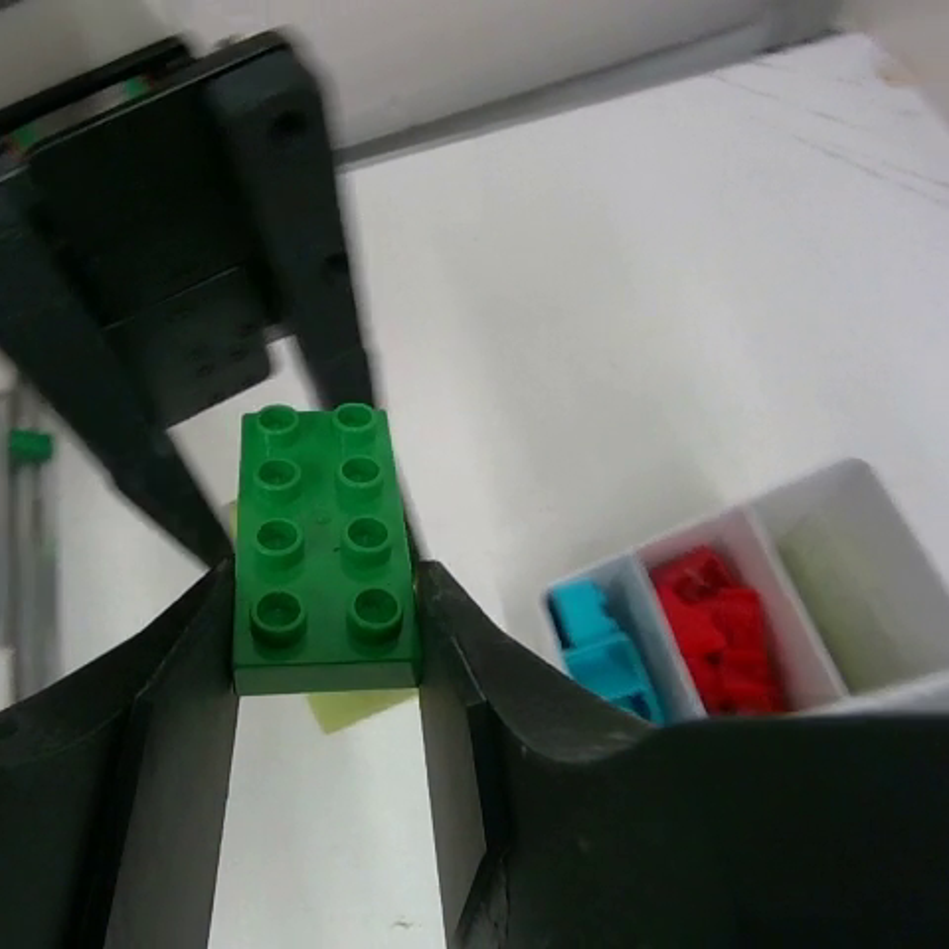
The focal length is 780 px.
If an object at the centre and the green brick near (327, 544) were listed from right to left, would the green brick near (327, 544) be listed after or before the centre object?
after

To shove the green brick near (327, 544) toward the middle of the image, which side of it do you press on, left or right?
left

